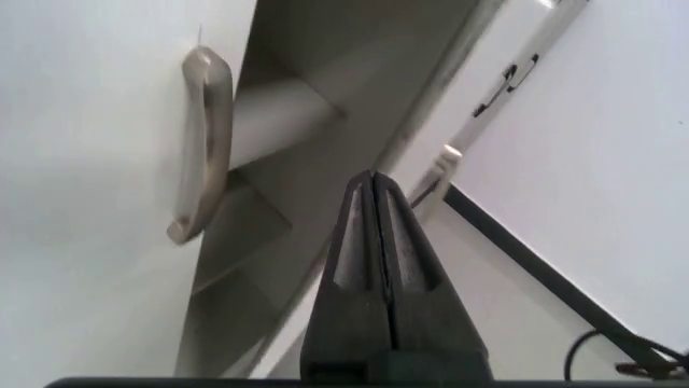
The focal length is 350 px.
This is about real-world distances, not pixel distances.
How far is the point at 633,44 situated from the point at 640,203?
41.8 centimetres

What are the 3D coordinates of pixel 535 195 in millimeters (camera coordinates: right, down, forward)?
(604, -5, 1102)

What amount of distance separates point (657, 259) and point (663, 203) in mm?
177

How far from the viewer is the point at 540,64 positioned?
3.080 feet

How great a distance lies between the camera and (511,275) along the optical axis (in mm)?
1222

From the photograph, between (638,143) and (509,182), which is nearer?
(638,143)

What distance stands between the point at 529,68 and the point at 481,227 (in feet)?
1.938

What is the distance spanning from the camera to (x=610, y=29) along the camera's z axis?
2.720 feet

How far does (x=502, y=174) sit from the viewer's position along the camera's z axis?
3.712 ft

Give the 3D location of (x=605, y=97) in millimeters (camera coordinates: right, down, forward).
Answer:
(671, -254, 893)

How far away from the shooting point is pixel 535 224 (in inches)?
44.95

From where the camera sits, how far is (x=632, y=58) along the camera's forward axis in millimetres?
831

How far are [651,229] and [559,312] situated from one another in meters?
0.398

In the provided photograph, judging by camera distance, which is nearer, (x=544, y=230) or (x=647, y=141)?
(x=647, y=141)

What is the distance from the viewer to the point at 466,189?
1224 mm

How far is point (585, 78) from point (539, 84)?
0.341 ft

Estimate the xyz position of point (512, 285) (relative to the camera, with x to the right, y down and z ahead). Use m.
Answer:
(0.579, 0.300, 1.198)

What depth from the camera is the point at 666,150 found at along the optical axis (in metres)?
0.873

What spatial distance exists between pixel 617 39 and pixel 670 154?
0.319 m

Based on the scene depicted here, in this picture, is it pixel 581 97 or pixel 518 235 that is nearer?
pixel 581 97

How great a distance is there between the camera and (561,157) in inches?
39.86
